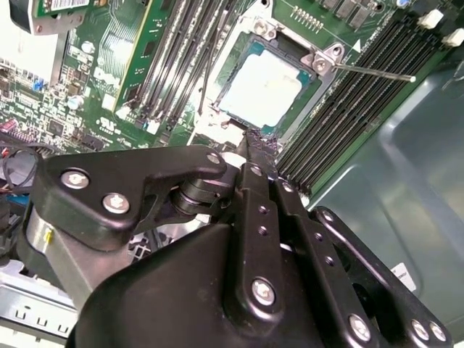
**0.1 m wide hole, the cpu pass or not
True or false?**
true

**How far does the cpu lie from the point of view of this shot? Give it in m.**
0.197

